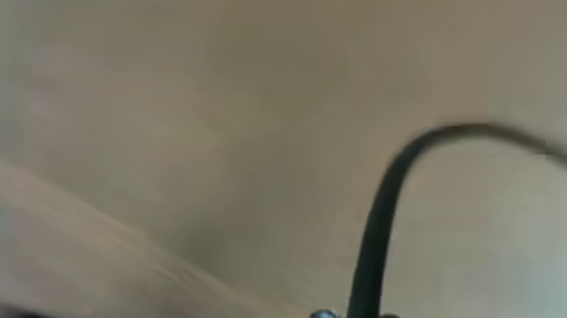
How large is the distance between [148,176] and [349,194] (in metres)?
0.267

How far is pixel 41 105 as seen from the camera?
0.855 metres

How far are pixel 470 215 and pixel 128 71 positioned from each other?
1.614ft

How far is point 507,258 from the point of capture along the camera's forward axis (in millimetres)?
367

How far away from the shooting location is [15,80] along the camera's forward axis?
883 millimetres

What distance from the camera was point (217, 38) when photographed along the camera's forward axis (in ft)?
2.099

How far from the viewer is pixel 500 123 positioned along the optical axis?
395 millimetres

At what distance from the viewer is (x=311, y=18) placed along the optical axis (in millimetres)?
552

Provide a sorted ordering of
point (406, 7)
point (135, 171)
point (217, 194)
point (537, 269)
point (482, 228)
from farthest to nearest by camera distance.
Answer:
1. point (135, 171)
2. point (217, 194)
3. point (406, 7)
4. point (482, 228)
5. point (537, 269)

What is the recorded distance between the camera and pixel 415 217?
42.1 centimetres

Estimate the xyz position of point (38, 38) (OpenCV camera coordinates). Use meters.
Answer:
(-0.353, -0.178, 0.892)

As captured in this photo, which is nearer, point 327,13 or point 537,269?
point 537,269

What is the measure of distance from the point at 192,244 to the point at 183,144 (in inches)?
4.41

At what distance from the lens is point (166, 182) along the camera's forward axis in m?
0.625

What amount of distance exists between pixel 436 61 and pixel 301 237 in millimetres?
182

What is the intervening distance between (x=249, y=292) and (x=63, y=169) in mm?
371

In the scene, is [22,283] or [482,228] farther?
[22,283]

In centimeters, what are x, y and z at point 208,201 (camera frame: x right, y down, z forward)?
(-6.9, 4.0, 57.2)

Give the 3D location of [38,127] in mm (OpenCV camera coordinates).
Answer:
(-330, -45, 842)

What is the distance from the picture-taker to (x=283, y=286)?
484mm

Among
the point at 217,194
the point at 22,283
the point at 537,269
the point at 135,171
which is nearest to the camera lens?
the point at 537,269

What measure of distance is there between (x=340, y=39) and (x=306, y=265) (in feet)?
0.665
